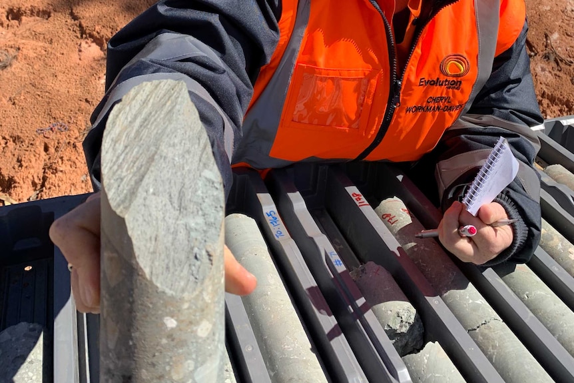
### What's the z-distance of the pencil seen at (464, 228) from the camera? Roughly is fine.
~1104 mm.

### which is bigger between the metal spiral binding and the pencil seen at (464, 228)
The pencil.

